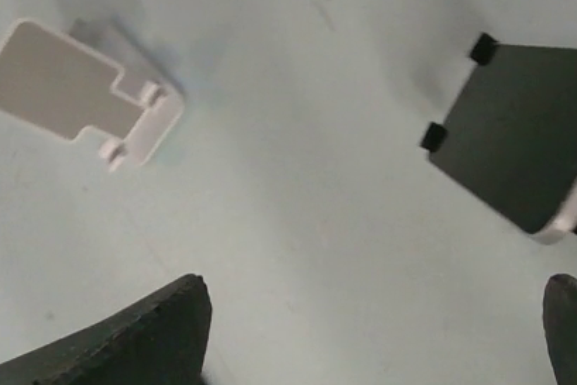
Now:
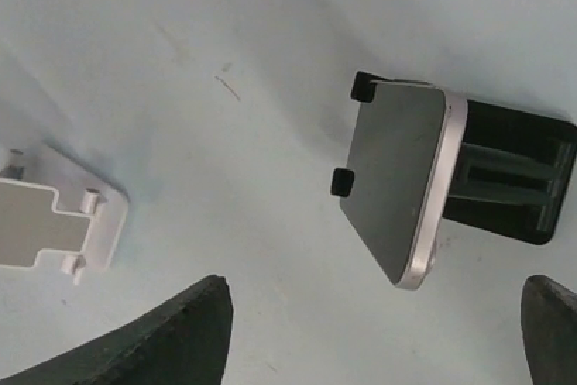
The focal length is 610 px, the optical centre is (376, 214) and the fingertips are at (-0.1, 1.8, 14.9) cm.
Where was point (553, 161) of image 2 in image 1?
out of view
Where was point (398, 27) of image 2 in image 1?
[520, 3]
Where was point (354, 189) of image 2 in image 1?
[445, 146]
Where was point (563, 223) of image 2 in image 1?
out of view
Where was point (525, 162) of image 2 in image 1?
out of view
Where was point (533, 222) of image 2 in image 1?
out of view
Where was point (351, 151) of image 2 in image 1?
[453, 108]
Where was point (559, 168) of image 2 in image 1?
out of view
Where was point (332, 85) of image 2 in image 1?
[435, 41]
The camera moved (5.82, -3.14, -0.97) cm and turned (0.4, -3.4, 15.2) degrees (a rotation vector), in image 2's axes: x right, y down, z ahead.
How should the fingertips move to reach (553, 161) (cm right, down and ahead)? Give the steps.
Same point in image 1: out of view, so can't triangulate
Depth by eye ≈ 32.2 cm
Right of the camera = (x - centre x) * depth / focal length = (553 - 376) * 32.2 / 610 = 9.3 cm
Down from the camera = (y - centre y) * depth / focal length = (161 - 214) * 32.2 / 610 = -2.8 cm
Offset = (right, down, depth) - fingertips = (9.3, -2.8, 32.2) - (-0.1, 1.8, 14.9) = (9.4, -4.6, 17.3) cm
Between the fingers? no
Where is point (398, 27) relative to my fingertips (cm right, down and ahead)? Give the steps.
Same point in image 1: (520, 3)
Lens distortion: small
Without the rotation = (520, 3) rotated by (-0.4, 3.4, -15.2) degrees = (497, -30)
Parallax in x = 497 - 398 = 99 px
Pixels from centre = 497 - 376 = 121 px
Depth = (focal length * move right - pixels from centre * move ahead) / parallax = (610 * 5.82 - 121 * (-0.97)) / 99 = (3550.2 - (-117.37)) / 99 = 3667.57 / 99 = 37.0 cm
Right of the camera = (x - centre x) * depth / focal length = (398 - 376) * 37.0 / 610 = 1.3 cm
Down from the camera = (y - centre y) * depth / focal length = (27 - 214) * 37.0 / 610 = -11.3 cm
Offset = (right, down, depth) - fingertips = (1.3, -11.3, 37.0) - (-0.1, 1.8, 14.9) = (1.4, -13.1, 22.1) cm
Between the fingers? no
